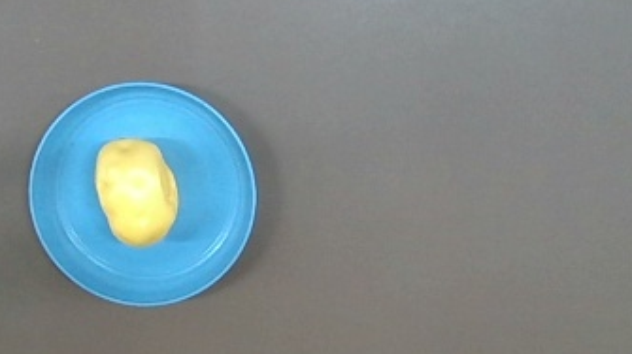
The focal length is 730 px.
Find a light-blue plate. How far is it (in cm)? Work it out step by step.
Location: (204, 151)
Opposite edges: (29, 194), (255, 194)
Span in the image = 255 - 29 = 226 px
Actual span ~ 19.9 cm
Distance from the camera = focal length * actual span / span in the image = 730 * 19.9 / 226 = 64.3 cm
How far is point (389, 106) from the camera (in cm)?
63.7
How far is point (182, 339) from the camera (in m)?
0.667
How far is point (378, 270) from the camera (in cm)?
65.3
